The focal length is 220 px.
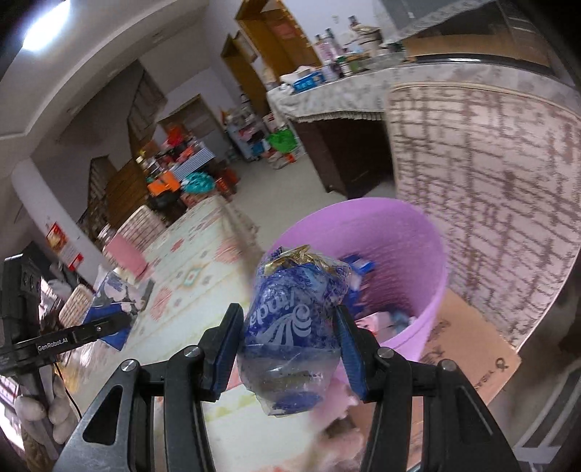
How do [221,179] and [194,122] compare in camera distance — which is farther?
[194,122]

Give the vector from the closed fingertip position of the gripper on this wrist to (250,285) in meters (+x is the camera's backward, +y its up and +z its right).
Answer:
(-0.172, -0.011, -0.051)

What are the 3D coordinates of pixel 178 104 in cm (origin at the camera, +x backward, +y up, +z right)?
(-362.7, 317.2, -234.6)

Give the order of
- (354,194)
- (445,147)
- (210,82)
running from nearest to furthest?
(445,147) < (354,194) < (210,82)

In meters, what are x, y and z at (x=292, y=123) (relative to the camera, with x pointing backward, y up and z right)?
(-1.463, 0.946, 0.043)

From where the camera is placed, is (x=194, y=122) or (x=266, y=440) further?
(x=194, y=122)

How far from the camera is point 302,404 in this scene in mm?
90

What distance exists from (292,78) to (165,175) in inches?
82.56

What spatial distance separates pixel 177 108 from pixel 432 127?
515.1cm

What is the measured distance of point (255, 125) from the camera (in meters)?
3.516

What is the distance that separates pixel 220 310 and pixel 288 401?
21.8 cm

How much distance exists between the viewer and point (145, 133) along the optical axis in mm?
3616

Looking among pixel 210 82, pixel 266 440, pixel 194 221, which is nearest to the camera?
pixel 266 440

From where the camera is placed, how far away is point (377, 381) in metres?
0.063

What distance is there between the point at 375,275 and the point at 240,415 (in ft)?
0.871

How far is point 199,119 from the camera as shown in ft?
13.151

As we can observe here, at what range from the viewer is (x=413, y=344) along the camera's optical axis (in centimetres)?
16.6

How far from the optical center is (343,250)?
332mm

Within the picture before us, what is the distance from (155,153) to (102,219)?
176.9 centimetres

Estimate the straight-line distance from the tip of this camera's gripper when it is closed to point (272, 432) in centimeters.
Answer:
11.8

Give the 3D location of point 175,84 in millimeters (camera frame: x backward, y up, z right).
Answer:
(-3319, 3544, -2359)

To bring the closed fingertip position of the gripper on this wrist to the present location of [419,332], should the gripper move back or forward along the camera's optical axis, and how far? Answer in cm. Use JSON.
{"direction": "forward", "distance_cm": 2.1}

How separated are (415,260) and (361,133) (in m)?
1.403

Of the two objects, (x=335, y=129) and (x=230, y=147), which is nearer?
(x=335, y=129)

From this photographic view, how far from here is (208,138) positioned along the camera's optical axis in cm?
424.2

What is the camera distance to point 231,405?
17.7 cm

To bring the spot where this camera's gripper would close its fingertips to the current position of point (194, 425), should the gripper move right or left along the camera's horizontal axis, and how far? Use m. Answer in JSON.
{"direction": "left", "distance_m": 0.026}
